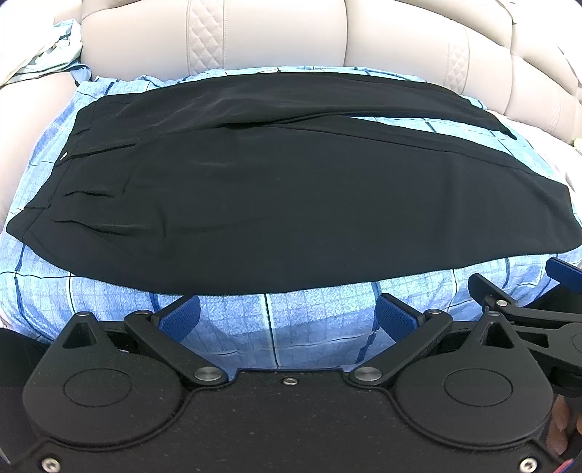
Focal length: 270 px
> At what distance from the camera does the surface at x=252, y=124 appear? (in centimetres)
Roughly 36.4 cm.
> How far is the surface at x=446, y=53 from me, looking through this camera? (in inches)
The depth is 22.6 in.
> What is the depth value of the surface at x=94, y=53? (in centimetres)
Somewhere near 43.3 cm.
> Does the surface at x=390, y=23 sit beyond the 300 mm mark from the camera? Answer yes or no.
yes
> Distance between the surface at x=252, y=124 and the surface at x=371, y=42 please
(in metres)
That's roughly 0.477 m.
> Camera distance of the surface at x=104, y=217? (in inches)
Depth: 10.4 in.
